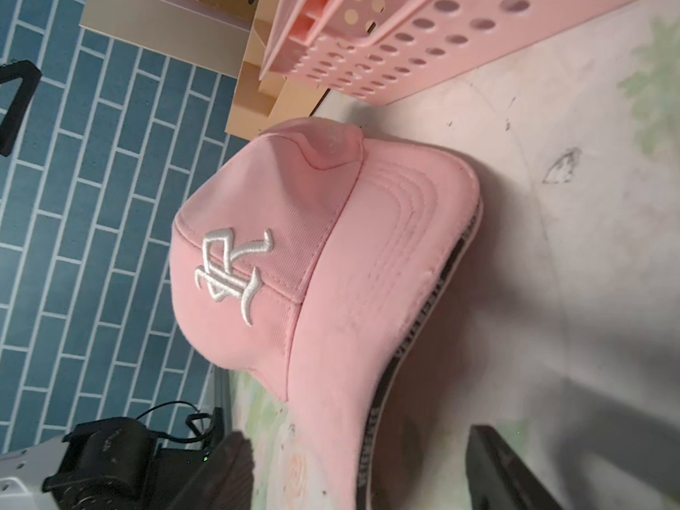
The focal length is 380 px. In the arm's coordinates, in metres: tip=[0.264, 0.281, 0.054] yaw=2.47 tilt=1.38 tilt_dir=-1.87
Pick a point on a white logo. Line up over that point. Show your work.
White logo: at (227, 283)
Spot straight below the gripper: (491, 461)
Error right in the picture ≈ -0.075 m
Error up in the picture ≈ 0.076 m
Picture right, in the arm's axes = (cos(yaw), sin(yaw)) = (cos(2.47), sin(2.47)) = (-0.783, 0.622)
Picture up, in the arm's axes = (-sin(yaw), cos(yaw)) = (-0.622, -0.783)
Move = error right × picture right + error up × picture up = -0.075 × (-0.783, 0.622) + 0.076 × (-0.622, -0.783) = (0.011, -0.106) m
New position = tip + move = (0.264, 0.281) + (0.011, -0.106) = (0.275, 0.175) m
Distance to move = √(0.011² + (-0.106)²) = 0.107 m
Lined up before moving (within 0.02 m)? 0.107 ≥ 0.02, so no
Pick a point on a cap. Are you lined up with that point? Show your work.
Cap: at (324, 235)
Spot straight below the gripper: (491, 461)
Error right in the picture ≈ -0.037 m
Error up in the picture ≈ 0.090 m
Picture right, in the arm's axes = (cos(yaw), sin(yaw)) = (cos(2.47), sin(2.47)) = (-0.783, 0.622)
Picture up, in the arm's axes = (-sin(yaw), cos(yaw)) = (-0.622, -0.783)
Move = error right × picture right + error up × picture up = -0.037 × (-0.783, 0.622) + 0.090 × (-0.622, -0.783) = (-0.027, -0.093) m
New position = tip + move = (0.264, 0.281) + (-0.027, -0.093) = (0.237, 0.188) m
Distance to move = √((-0.027)² + (-0.093)²) = 0.097 m
Lined up (within 0.02 m)? 0.097 ≥ 0.02, so no
